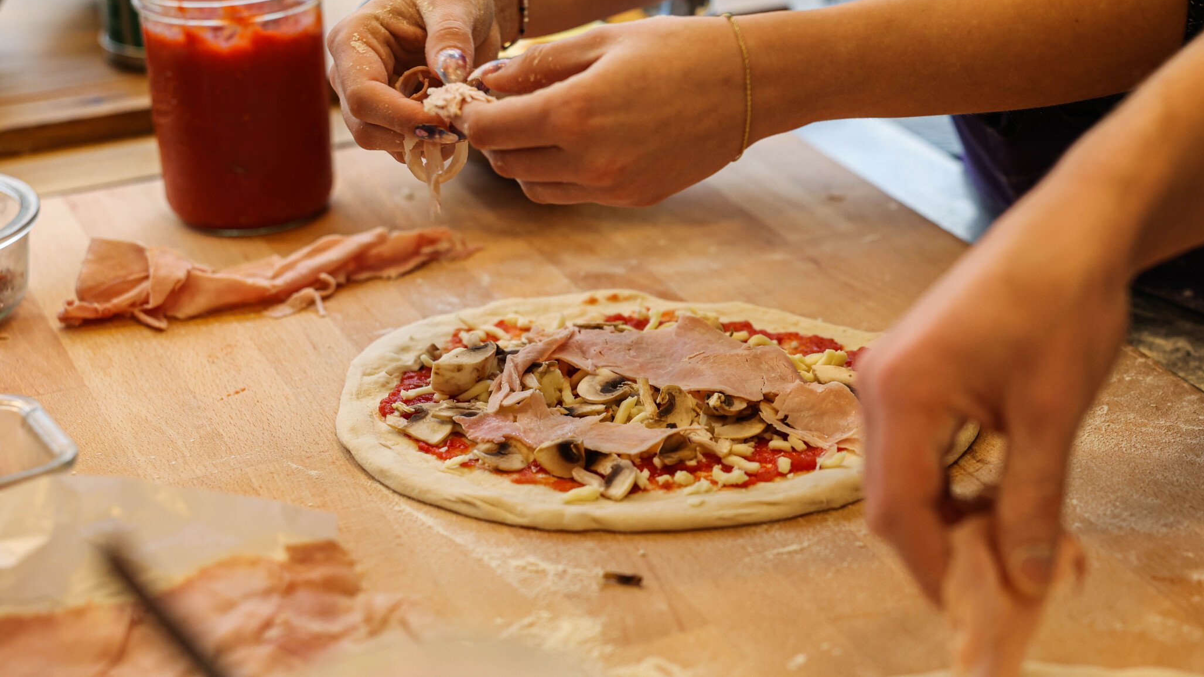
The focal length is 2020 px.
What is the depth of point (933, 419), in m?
0.71
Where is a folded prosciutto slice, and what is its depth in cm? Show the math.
Location: (248, 282)
Edges: (66, 303), (473, 247)
Apparent span = √((473 − 66)² + (303 − 247)²) = 411 px
Physical span ≈ 21.4 cm
Depth = focal length × physical span ÷ apparent span = 2020 × 21.4 ÷ 411 = 105.2 cm
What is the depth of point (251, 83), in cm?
108.4
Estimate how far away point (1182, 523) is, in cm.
88.4
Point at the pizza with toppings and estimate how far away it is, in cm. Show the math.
Location: (613, 414)
Edges: (340, 409), (973, 431)
Apparent span = √((973 − 340)² + (431 − 409)²) = 633 px
Physical span ≈ 29.7 cm
Depth = focal length × physical span ÷ apparent span = 2020 × 29.7 ÷ 633 = 94.8 cm
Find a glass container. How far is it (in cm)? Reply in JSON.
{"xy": [238, 80], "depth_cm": 108.1}
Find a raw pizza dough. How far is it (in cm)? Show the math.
Location: (538, 497)
Edges: (340, 414), (955, 458)
Apparent span = √((955 − 340)² + (458 − 414)²) = 617 px
Physical span ≈ 27.6 cm
Depth = focal length × physical span ÷ apparent span = 2020 × 27.6 ÷ 617 = 90.4 cm
